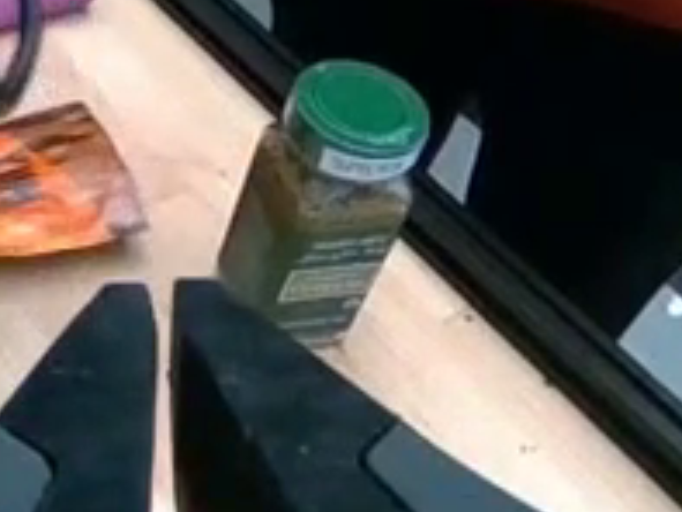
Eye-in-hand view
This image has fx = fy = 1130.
What is the depth value of the point at (136, 64)?
(A) 20.2 inches
(B) 10.2 inches
Answer: A
What's the distance from my viewpoint to the point at (548, 358)?
(A) 18.1 inches
(B) 11.1 inches
(C) 29.7 inches
Answer: A
For this image, determine the depth of the point at (53, 119).
(A) 17.7 inches
(B) 3.7 inches
(C) 38.7 inches
(D) 8.1 inches
Answer: A
The point at (67, 32) — depth?
(A) 9.6 inches
(B) 20.2 inches
(C) 4.6 inches
(D) 2.2 inches
Answer: B
How far away does the point at (219, 216) sit from the point where this was shot?
(A) 11.5 inches
(B) 4.5 inches
(C) 7.2 inches
(D) 18.3 inches
Answer: D
Relative to the camera, is the point at (527, 482) farther off than the point at (95, 444)?
(A) Yes
(B) No
Answer: A
